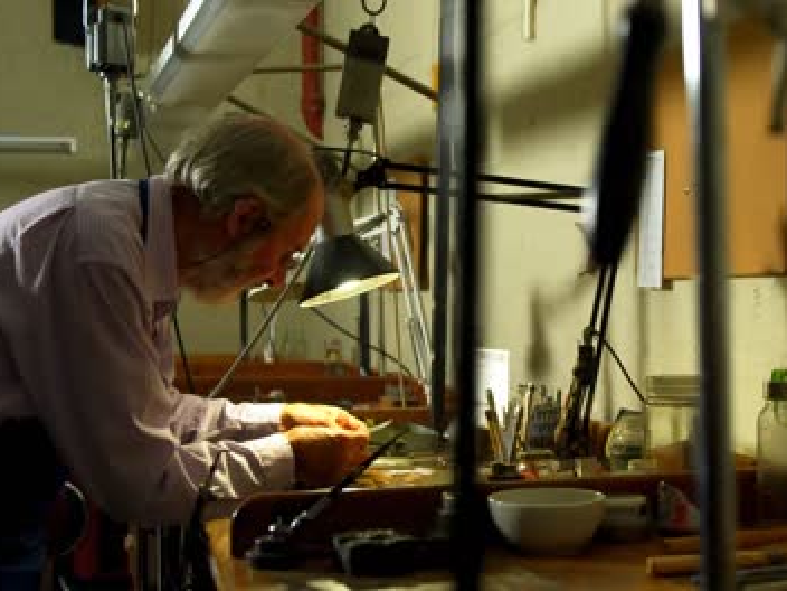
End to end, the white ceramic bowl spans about 13 centimetres.
